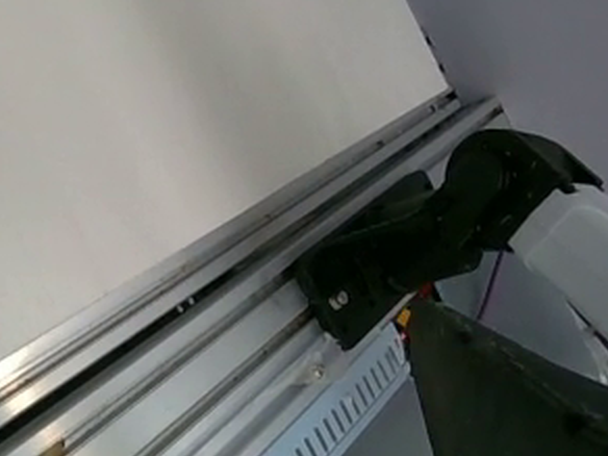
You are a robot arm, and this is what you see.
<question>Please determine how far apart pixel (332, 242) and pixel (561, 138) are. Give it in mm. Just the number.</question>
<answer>375</answer>
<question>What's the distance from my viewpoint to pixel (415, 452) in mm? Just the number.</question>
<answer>584</answer>
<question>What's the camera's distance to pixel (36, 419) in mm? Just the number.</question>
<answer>373</answer>
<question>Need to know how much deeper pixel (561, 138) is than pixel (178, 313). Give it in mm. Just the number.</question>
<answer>378</answer>
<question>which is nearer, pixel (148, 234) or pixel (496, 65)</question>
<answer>pixel (148, 234)</answer>
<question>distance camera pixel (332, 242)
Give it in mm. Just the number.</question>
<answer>561</answer>
